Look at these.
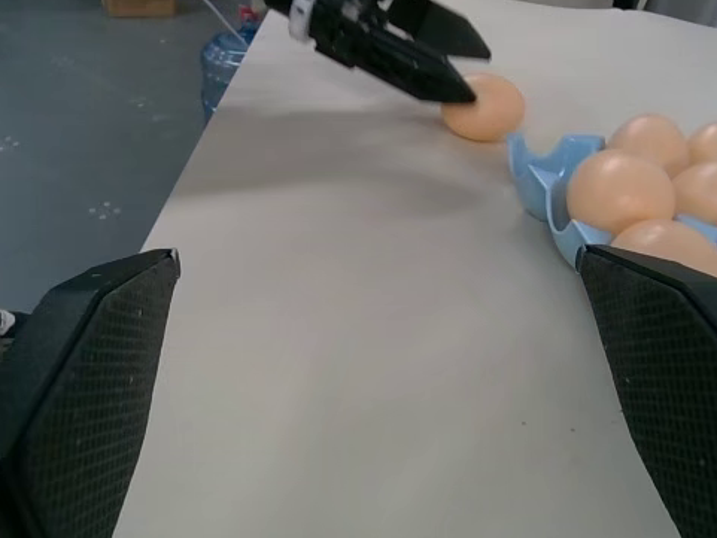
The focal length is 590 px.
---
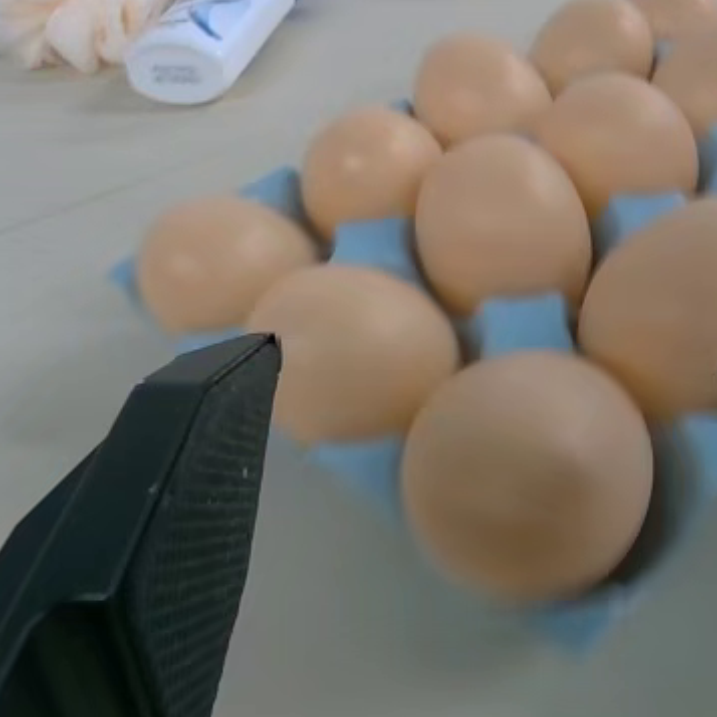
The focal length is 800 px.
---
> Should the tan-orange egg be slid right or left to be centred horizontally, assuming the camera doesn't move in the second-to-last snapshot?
left
